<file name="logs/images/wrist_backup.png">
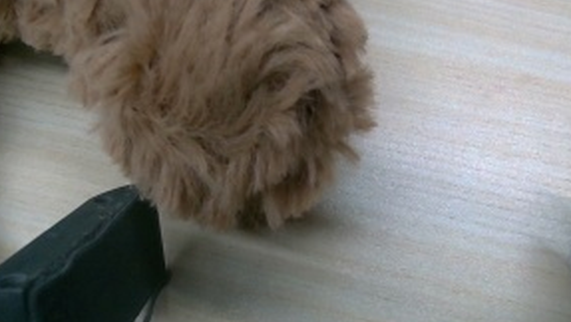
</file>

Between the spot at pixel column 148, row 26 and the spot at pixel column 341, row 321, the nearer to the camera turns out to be the spot at pixel column 148, row 26.
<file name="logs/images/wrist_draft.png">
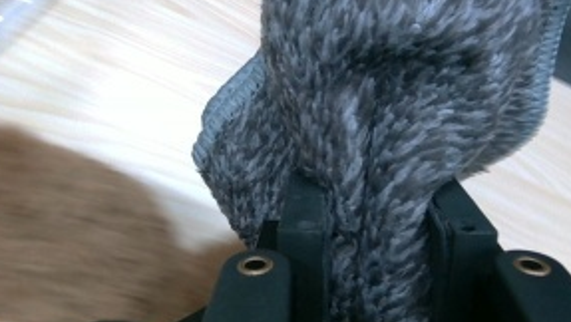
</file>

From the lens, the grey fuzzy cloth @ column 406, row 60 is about 8.2 centimeters away.
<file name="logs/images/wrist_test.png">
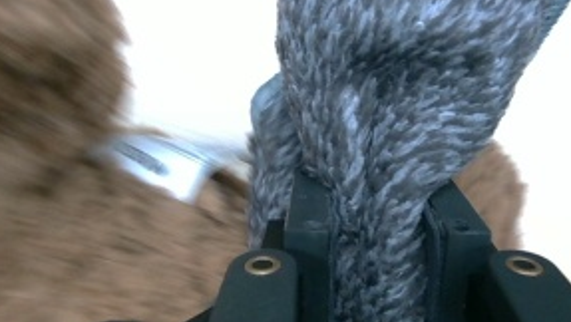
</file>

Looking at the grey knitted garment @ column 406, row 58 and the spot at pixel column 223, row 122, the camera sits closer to the grey knitted garment @ column 406, row 58.
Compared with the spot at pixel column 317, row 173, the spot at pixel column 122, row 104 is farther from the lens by 15.7 centimeters.
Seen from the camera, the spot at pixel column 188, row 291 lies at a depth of 21.8 centimeters.
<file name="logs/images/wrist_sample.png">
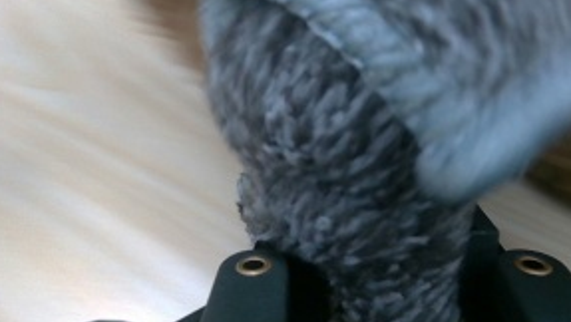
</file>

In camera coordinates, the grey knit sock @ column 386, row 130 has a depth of 6.2 centimeters.
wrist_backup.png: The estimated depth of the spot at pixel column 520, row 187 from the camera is 10.3 centimeters.
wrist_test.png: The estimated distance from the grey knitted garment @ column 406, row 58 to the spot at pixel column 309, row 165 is 3.0 centimeters.
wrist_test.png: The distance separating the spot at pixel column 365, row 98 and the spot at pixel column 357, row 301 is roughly 4.1 centimeters.
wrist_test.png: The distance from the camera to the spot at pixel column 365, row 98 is 8.4 centimeters.
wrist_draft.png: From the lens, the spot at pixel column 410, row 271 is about 8.2 centimeters away.
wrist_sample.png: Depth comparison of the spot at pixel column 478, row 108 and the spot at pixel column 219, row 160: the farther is the spot at pixel column 219, row 160.
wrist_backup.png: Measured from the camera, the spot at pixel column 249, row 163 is 7.1 centimeters away.
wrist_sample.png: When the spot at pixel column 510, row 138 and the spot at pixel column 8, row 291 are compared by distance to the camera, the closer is the spot at pixel column 510, row 138.
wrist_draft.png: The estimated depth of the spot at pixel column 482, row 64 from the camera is 7.9 centimeters.
